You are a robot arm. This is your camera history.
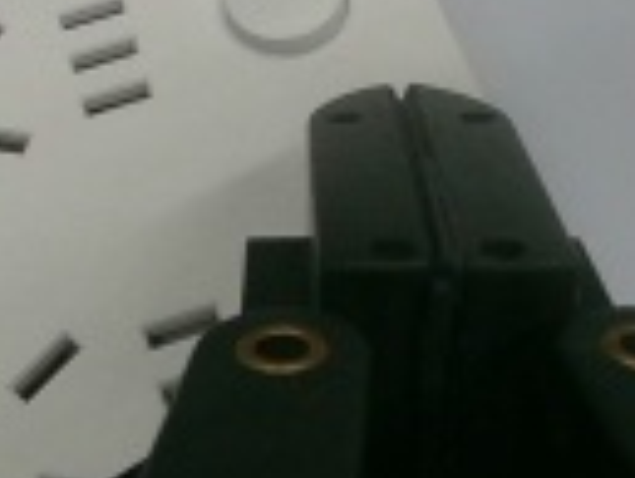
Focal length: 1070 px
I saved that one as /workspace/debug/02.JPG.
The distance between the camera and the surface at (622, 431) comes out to 6.9 cm.
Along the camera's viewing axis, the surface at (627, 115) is 15.3 cm out.
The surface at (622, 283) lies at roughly 14.2 cm from the camera.
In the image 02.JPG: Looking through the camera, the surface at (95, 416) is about 10.6 cm away.
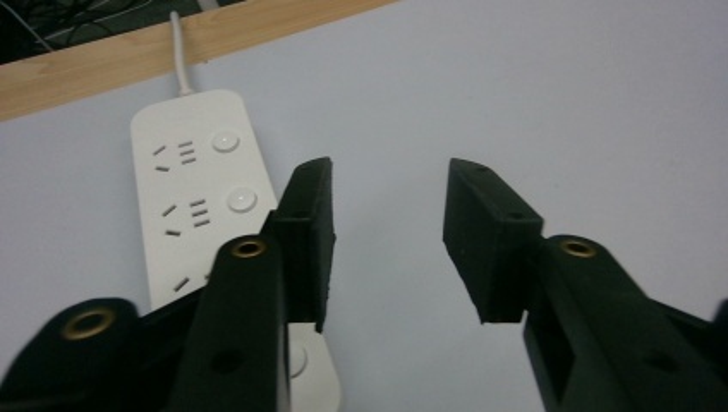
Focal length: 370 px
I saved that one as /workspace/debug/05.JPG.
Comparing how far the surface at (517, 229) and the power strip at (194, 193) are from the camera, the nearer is the surface at (517, 229).
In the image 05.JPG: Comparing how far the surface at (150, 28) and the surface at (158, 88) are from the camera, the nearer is the surface at (158, 88).
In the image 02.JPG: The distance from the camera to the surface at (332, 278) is 8.1 cm.
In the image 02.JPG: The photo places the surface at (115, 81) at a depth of 12.3 cm.
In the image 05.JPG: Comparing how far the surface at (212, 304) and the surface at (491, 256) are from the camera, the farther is the surface at (491, 256).
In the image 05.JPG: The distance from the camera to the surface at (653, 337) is 5.4 cm.
